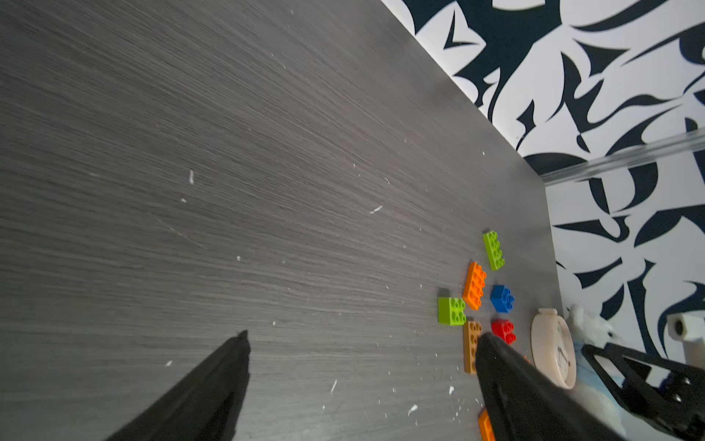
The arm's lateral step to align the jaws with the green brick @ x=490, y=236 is 248 mm to the right.
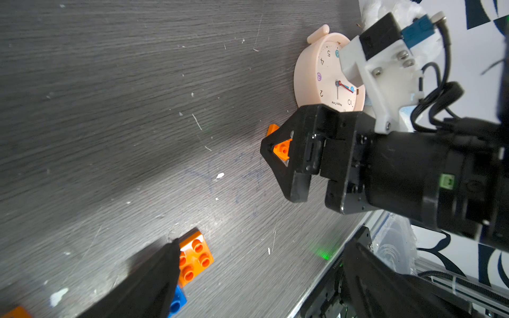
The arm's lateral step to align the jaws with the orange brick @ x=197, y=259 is 57 mm to the left.
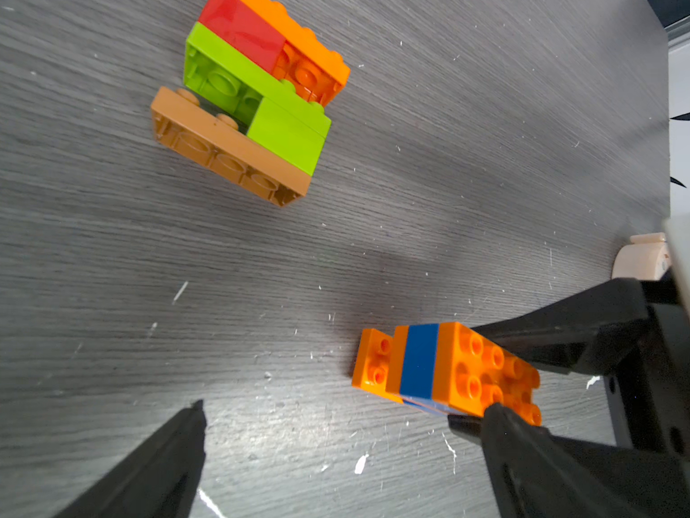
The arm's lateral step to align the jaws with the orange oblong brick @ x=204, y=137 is 51 mm to the left.
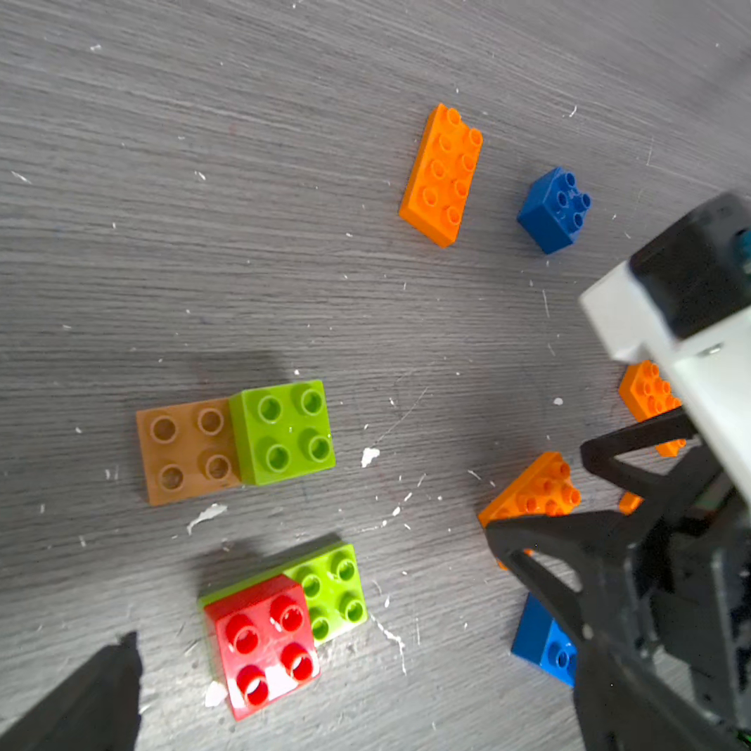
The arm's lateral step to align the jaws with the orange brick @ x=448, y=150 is 52 mm to the right.
